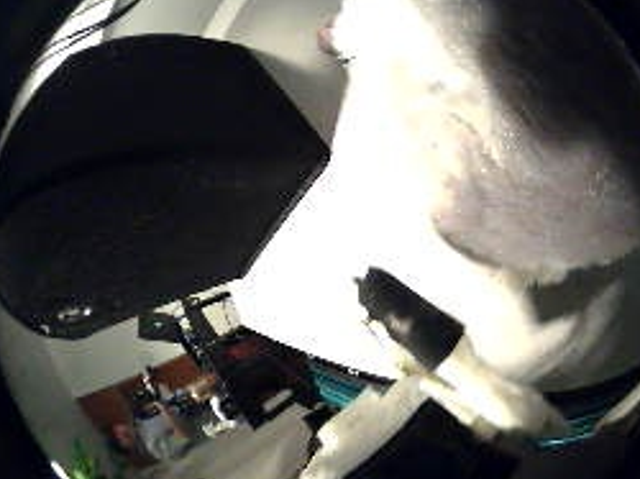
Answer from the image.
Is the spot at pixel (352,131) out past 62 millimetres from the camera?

yes

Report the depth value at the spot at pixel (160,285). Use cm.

15.9 centimetres

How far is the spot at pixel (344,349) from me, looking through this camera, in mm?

178 millimetres

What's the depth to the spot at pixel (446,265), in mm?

98 millimetres

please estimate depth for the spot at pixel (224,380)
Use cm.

58.6 centimetres

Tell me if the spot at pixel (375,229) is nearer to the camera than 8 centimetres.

no

